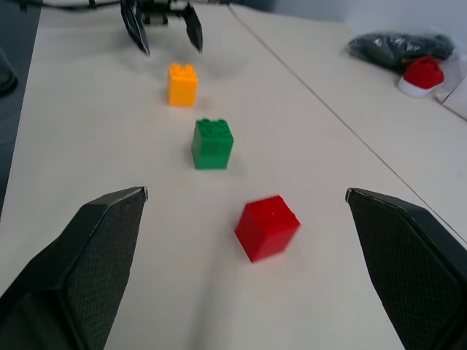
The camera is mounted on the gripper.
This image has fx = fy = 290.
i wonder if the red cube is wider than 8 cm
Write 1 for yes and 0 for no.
0
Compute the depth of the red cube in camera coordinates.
19.7 cm
